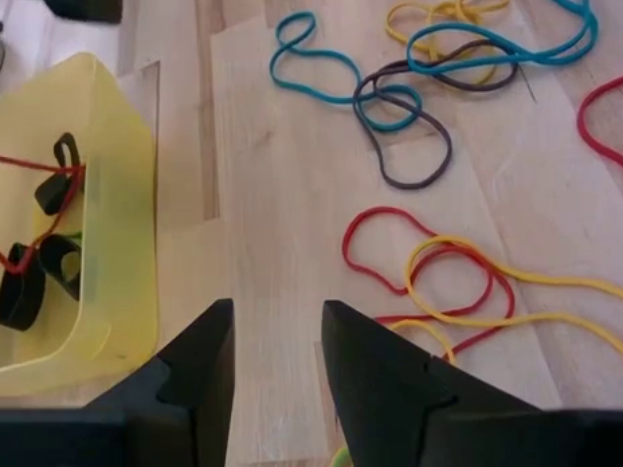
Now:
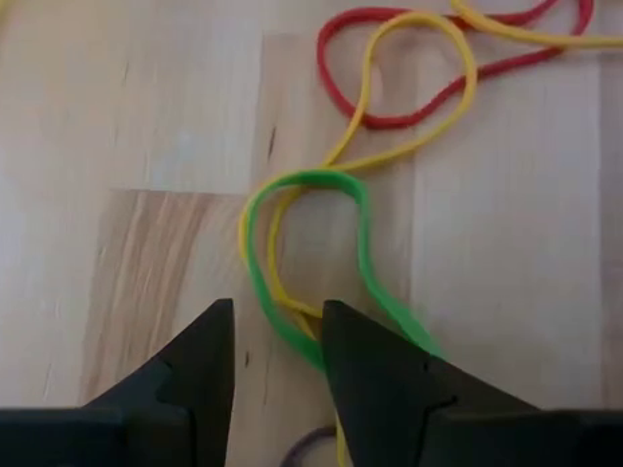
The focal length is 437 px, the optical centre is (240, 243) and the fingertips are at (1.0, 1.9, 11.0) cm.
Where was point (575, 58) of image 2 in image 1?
[515, 329]
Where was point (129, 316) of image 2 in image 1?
out of view
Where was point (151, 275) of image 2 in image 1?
out of view
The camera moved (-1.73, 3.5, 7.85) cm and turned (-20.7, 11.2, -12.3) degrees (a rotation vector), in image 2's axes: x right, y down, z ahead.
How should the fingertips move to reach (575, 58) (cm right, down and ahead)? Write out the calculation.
In image 1: (515, 329)
Lens distortion: small
Without the rotation = (515, 329) rotated by (20.7, -11.2, 12.3) degrees = (397, 212)
Shift in x = 397 - 575 = -178 px
Pixels from centre = 397 - 240 = 157 px
Depth = (focal length · move right - pixels from centre · move ahead) / shift = (437 · (-1.73) - 157 · 7.85) / (-178) = (-756.01 - 1232.45) / (-178) = -1988.46 / (-178) = 11.2 cm
Right of the camera = (x - centre x) · depth / focal length = (575 - 240) · 11.2 / 437 = 8.6 cm
Down from the camera = (y - centre y) · depth / focal length = (58 - 243) · 11.2 / 437 = -4.7 cm
From the fingertips = (right, down, depth) - fingertips = (8.6, -4.7, 11.2) - (1.0, 1.9, 11.0) = (7.6, -6.6, 0.2) cm
If I closed now, would that point be between the fingertips? no
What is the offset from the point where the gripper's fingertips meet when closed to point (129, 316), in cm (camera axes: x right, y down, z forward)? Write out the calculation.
In image 1: out of view, so can't triangulate
Estimated depth ≈ 12.3 cm
Right of the camera = (x - centre x) · depth / focal length = (129 - 240) · 12.3 / 437 = -3.1 cm
Down from the camera = (y - centre y) · depth / focal length = (316 - 243) · 12.3 / 437 = 2.1 cm
From the fingertips = (right, down, depth) - fingertips = (-3.1, 2.1, 12.3) - (1.0, 1.9, 11.0) = (-4.1, 0.2, 1.3) cm
If I closed now, would that point be between the fingertips? maybe
